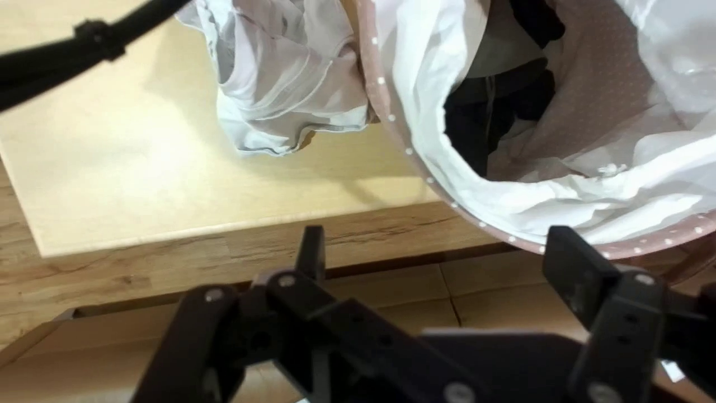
<question>What's farther from the viewpoint: pixel <283, 183> or pixel <392, 280>?</question>
<answer>It would be pixel <392, 280>.</answer>
<question>Figure out the depth difference between pixel <22, 379> and the closer pixel <546, 106>
Measure in mm.</question>
<answer>Pixel <22, 379> is 218 mm farther back.</answer>
<question>Find the depth of pixel <672, 186>. Measure in mm.</question>
<answer>It's 342 mm away.</answer>
<question>How far away from the viewer does pixel <476, 310> sit, in mm?</question>
<answer>Its depth is about 878 mm.</answer>
<question>distance from pixel <392, 280> to pixel <283, 183>, in mm?</question>
<answer>The distance is about 419 mm.</answer>
<question>Find the depth of pixel <236, 98>. Measure in mm.</question>
<answer>About 451 mm.</answer>
